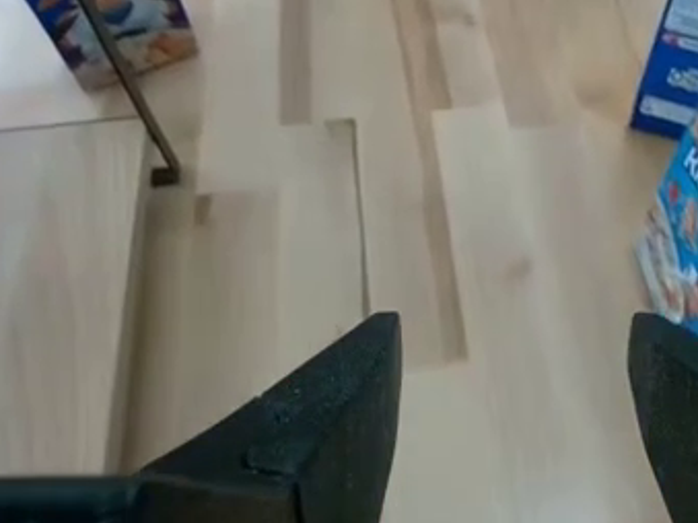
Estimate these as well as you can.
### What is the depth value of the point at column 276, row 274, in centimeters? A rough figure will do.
The point at column 276, row 274 appears at a camera distance of 34 cm.

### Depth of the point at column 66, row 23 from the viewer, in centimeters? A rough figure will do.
The camera's distance to the point at column 66, row 23 comes out to 38 cm.

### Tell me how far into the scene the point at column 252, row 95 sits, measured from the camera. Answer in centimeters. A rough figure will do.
From the viewpoint of this photo, the point at column 252, row 95 is 40 cm away.

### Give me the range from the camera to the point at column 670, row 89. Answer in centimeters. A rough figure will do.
Relative to the camera, the point at column 670, row 89 sits at a depth of 33 cm.

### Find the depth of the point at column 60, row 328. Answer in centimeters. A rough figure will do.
Seen from the camera, the point at column 60, row 328 lies at a depth of 29 cm.

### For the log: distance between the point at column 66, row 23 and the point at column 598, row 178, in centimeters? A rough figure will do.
The distance from the point at column 66, row 23 to the point at column 598, row 178 is 30 cm.

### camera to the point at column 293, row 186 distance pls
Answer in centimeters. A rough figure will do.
The point at column 293, row 186 lies at roughly 37 cm from the camera.

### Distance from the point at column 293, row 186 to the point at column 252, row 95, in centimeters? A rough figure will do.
Measured point to point, the point at column 252, row 95 and the point at column 293, row 186 are 7 cm apart.

